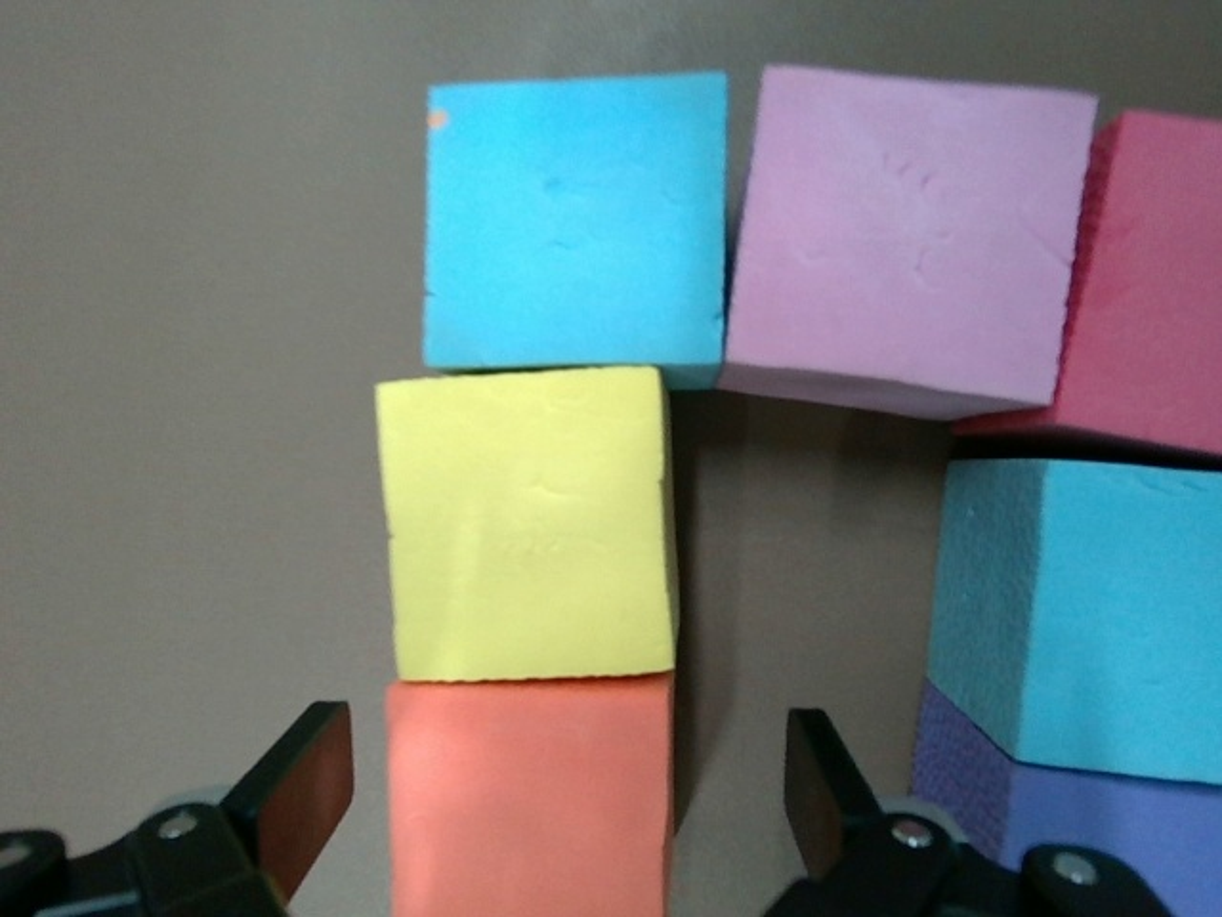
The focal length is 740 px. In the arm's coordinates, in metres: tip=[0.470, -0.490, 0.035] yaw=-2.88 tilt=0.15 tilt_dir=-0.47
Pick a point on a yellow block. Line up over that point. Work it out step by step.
Yellow block: at (526, 526)
Spot straight below the gripper: (570, 746)
Offset right in the picture ≈ -0.005 m
Offset up in the picture ≈ 0.050 m
Picture right, in the arm's axes = (cos(yaw), sin(yaw)) = (cos(-2.88), sin(-2.88)) = (-0.966, -0.259)
Picture up, in the arm's axes = (-sin(yaw), cos(yaw)) = (0.259, -0.966)
Move = offset right × picture right + offset up × picture up = -0.005 × (-0.966, -0.259) + 0.050 × (0.259, -0.966) = (0.018, -0.047) m
Goal = tip + move = (0.470, -0.490) + (0.018, -0.047) = (0.488, -0.537) m
Distance to move = √(0.018² + (-0.047)²) = 0.050 m
Lined up already (within 0.02 m)? 0.050 ≥ 0.02, so no
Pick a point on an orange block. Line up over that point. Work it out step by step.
Orange block: at (533, 801)
Spot straight below the gripper: (570, 746)
Offset right in the picture ≈ -0.006 m
Offset up in the picture ≈ -0.007 m
Picture right, in the arm's axes = (cos(yaw), sin(yaw)) = (cos(-2.88), sin(-2.88)) = (-0.966, -0.259)
Picture up, in the arm's axes = (-sin(yaw), cos(yaw)) = (0.259, -0.966)
Move = offset right × picture right + offset up × picture up = -0.006 × (-0.966, -0.259) + (-0.007) × (0.259, -0.966) = (0.004, 0.008) m
Goal = tip + move = (0.470, -0.490) + (0.004, 0.008) = (0.474, -0.482) m
Distance to move = √(0.004² + 0.008²) = 0.009 m
Lined up already (within 0.02 m)? 0.009 < 0.02, so yes
